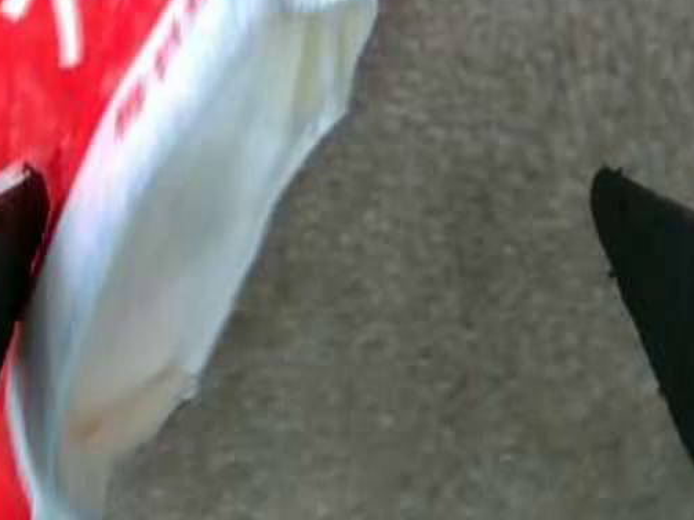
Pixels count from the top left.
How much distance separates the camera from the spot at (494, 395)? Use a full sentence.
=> In camera coordinates, the spot at (494, 395) has a depth of 6.4 in.
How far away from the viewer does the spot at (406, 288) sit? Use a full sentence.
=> The camera sees the spot at (406, 288) at a depth of 6.5 in.
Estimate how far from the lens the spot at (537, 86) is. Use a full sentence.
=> The distance from the camera to the spot at (537, 86) comes out to 6.5 in.
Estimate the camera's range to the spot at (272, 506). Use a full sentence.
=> From where the picture was taken, the spot at (272, 506) is about 6.5 in away.
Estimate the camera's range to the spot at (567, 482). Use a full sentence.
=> From the lens, the spot at (567, 482) is about 6.3 in away.
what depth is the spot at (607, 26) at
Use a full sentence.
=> The distance between the lens and the spot at (607, 26) is 6.4 in.
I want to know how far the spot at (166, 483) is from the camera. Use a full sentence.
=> The camera sees the spot at (166, 483) at a depth of 6.6 in.
